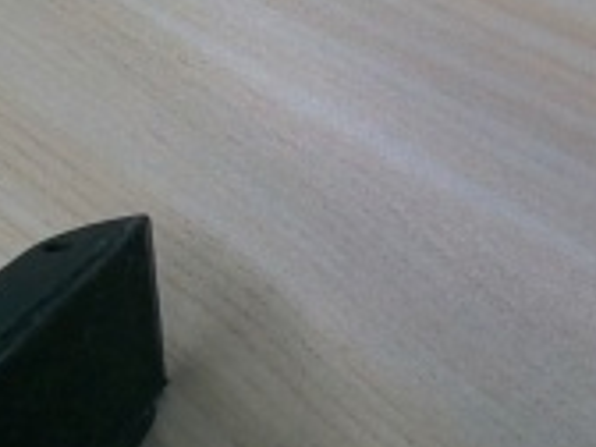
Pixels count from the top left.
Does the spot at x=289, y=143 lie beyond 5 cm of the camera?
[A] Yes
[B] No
A
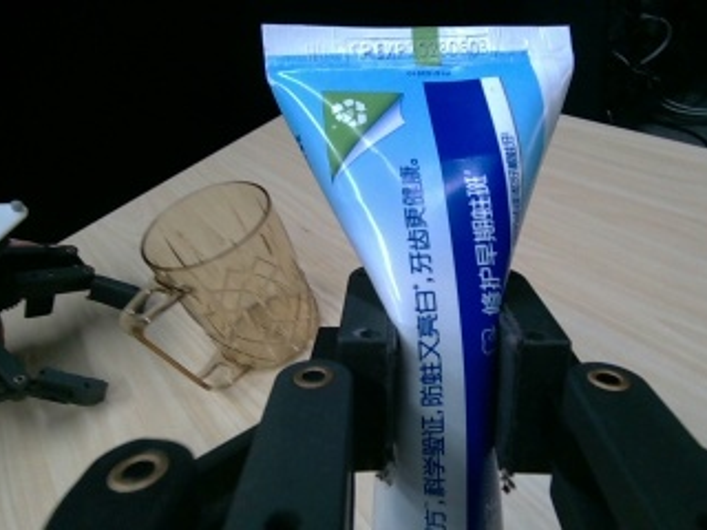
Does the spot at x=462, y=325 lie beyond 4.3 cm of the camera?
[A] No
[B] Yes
B
